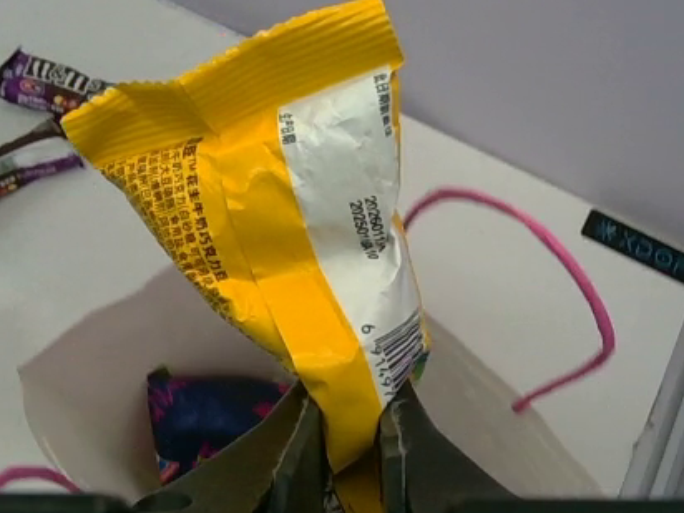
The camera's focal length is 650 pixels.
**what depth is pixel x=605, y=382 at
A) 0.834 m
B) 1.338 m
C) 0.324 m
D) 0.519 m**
D

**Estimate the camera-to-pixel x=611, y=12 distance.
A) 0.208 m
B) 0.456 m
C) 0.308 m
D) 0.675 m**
B

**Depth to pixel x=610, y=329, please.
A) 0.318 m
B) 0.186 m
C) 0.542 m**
C

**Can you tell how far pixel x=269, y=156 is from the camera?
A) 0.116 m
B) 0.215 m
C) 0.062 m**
A

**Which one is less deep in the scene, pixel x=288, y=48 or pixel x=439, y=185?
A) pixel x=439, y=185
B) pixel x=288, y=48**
B

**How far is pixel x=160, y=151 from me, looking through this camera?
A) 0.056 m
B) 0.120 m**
B

